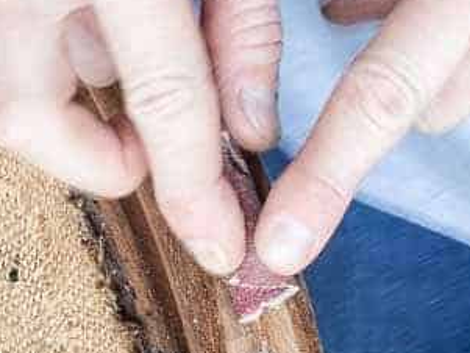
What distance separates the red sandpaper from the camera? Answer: ~509 millimeters
